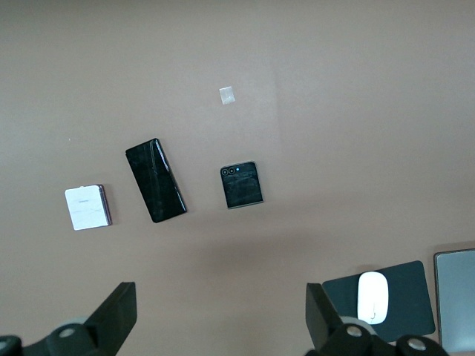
Q: To close up the packing gap between the gripper and the long black slab phone located at (x=156, y=180), which direction should the long black slab phone located at (x=156, y=180) be pushed, as seen from the camera, left or right?
A: right
Q: Is nudging the long black slab phone located at (x=156, y=180) to the left in the camera frame the way to close the gap between it and the gripper?
A: no
